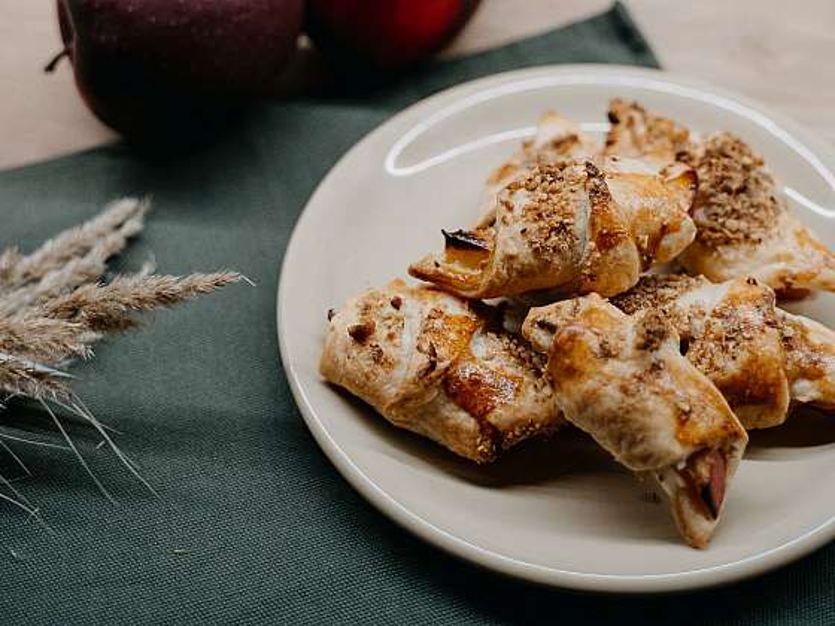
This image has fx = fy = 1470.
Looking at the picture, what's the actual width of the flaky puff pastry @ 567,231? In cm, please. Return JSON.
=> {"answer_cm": 4.3}
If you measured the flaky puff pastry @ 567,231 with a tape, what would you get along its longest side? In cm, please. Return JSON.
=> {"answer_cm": 9.5}
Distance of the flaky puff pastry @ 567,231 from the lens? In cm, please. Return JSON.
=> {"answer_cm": 46.9}
